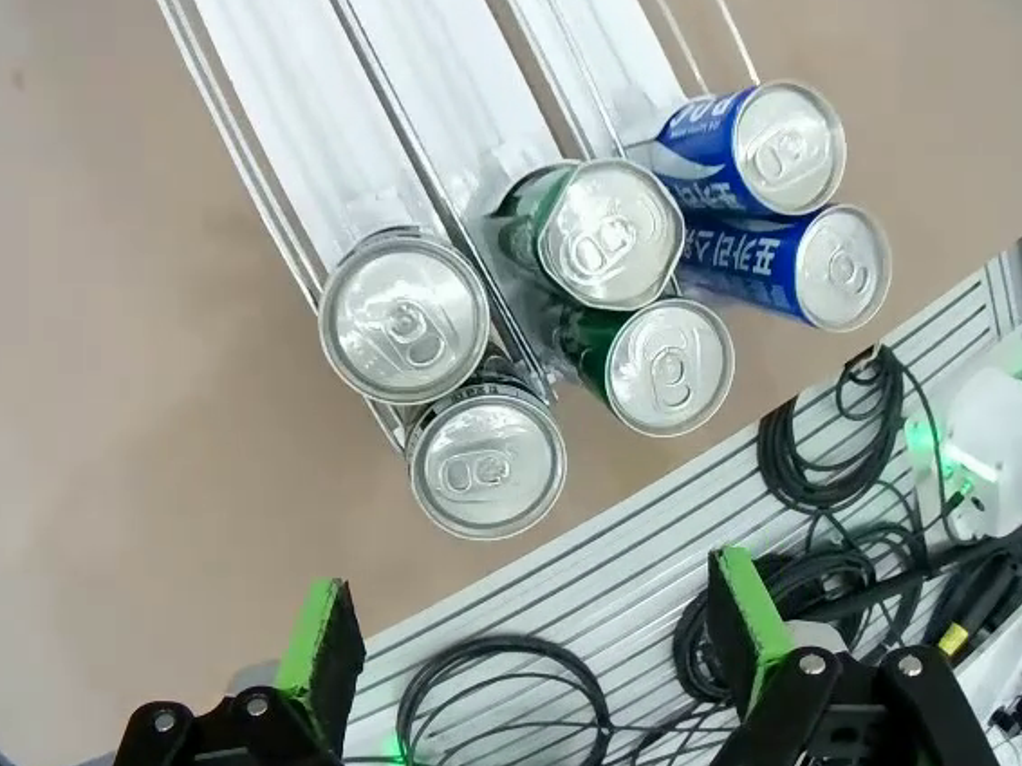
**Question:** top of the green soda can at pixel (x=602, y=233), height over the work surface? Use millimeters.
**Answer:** approx. 144 mm

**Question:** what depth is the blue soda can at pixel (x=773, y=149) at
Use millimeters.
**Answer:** approx. 220 mm

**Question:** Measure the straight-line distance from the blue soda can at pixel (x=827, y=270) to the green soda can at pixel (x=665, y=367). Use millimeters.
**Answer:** approx. 78 mm

